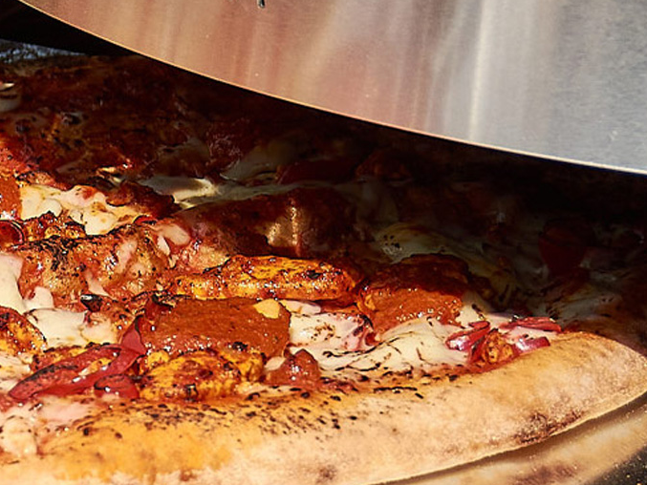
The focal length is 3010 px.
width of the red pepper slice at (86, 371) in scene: 10 mm
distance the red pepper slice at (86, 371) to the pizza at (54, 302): 43 mm
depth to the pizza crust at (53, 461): 628 mm
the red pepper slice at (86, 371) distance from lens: 678 mm
